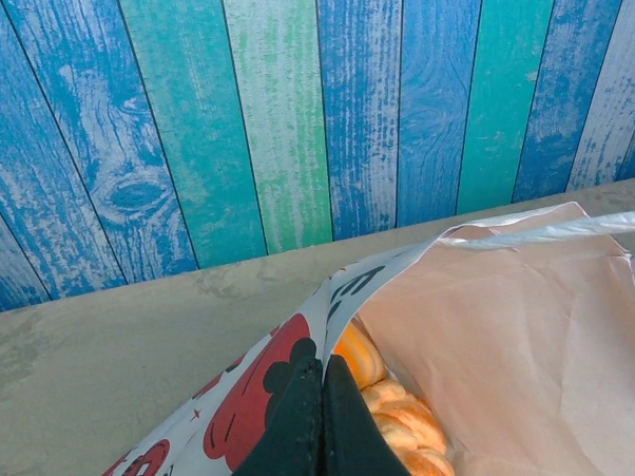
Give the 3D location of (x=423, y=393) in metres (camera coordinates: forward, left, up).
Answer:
(0.262, -0.068, -0.099)

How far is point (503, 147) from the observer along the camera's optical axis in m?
0.572

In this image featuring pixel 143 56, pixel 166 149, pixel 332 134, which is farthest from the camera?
pixel 332 134

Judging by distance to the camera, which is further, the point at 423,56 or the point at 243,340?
the point at 423,56

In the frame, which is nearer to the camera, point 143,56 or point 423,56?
point 143,56

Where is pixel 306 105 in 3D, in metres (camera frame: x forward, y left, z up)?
(0.477, 0.013, 0.154)

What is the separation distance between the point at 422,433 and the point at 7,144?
1.556 ft

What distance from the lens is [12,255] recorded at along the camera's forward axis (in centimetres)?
48.9

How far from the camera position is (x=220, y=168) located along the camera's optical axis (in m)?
0.494

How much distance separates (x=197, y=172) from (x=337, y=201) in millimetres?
183

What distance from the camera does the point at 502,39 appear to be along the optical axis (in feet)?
1.596

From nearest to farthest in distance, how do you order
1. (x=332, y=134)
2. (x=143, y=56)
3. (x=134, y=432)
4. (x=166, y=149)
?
(x=134, y=432) → (x=143, y=56) → (x=166, y=149) → (x=332, y=134)

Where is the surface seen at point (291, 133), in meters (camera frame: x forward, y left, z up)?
(0.492, 0.031, 0.125)

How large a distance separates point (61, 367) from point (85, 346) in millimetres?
30

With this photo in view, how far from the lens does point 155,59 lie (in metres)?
0.415

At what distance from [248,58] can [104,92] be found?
15.1 centimetres

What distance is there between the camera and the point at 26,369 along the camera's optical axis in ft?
1.414

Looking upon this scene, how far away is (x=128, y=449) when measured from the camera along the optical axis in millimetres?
354

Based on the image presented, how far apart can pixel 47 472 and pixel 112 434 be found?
53 millimetres

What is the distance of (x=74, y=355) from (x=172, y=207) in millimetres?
195

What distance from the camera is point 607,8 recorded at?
494 millimetres

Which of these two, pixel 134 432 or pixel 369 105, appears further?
pixel 369 105

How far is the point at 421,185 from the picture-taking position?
1.883 feet
